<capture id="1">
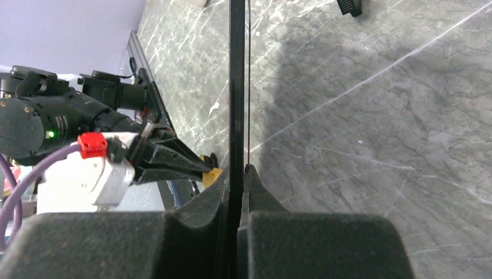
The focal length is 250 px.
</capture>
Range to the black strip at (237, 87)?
9.2 cm

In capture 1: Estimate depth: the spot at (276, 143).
29.9 cm

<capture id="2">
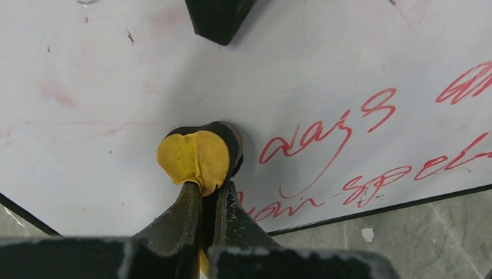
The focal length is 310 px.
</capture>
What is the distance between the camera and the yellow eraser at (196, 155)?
12.3 cm

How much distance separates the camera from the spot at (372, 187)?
19.2 cm

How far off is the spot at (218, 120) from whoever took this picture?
13.7 cm

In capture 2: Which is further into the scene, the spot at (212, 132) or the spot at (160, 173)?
The spot at (160, 173)

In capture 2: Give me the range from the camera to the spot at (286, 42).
11.5 cm

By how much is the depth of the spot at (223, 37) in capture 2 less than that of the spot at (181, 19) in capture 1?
41.6 cm

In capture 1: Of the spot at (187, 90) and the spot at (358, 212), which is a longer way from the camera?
The spot at (187, 90)

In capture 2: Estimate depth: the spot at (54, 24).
9.9 cm

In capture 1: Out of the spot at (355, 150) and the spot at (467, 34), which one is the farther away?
The spot at (355, 150)

